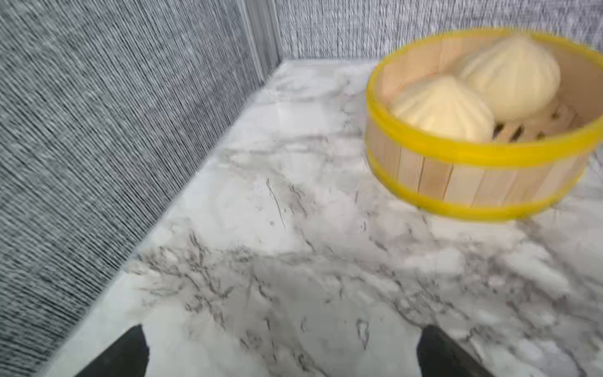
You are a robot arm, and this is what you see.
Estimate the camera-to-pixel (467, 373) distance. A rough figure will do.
roughly 77 mm
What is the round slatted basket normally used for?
Steaming food
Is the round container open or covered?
Open, no lid
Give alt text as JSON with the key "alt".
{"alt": "Two pale buns in a yellow-rimmed steamer basket on a marble-patterned surface with grey fabric panels behind"}
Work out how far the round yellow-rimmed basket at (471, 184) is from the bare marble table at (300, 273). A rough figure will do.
roughly 126 mm
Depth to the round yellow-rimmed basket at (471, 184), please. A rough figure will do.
roughly 189 mm
